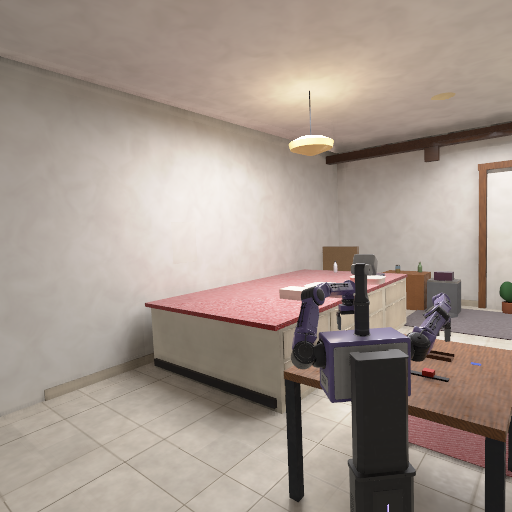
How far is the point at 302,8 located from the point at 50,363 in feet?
13.984

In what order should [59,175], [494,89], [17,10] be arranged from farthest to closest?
[494,89]
[59,175]
[17,10]

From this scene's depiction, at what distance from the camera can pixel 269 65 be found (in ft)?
12.975

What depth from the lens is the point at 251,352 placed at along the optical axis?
356.2 cm

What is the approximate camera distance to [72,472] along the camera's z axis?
105.18 inches

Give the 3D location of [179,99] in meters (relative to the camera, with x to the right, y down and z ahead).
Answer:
(-1.039, -2.125, 4.853)

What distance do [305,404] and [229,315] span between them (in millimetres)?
1160

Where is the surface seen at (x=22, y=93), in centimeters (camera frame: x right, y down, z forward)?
(-239.1, -166.4, 366.1)

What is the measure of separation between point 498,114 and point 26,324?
771.2 cm

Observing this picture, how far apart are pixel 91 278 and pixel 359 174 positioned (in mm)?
6593

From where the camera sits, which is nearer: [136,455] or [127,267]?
[136,455]

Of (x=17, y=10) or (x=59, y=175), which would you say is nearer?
(x=17, y=10)

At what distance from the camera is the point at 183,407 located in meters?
3.589

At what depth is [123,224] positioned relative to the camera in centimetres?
454.0

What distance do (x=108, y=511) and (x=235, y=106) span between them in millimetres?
4860

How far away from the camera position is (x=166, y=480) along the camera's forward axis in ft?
8.340

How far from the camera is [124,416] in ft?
11.356

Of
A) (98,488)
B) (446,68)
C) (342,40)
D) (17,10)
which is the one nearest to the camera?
(98,488)

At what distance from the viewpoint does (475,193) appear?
279.29 inches

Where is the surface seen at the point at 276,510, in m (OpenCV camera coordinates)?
(0.128, 1.587, 2.230)

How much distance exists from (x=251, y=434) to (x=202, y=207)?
3.468m

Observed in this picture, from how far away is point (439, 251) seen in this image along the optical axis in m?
7.601

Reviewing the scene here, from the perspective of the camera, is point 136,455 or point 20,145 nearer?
point 136,455
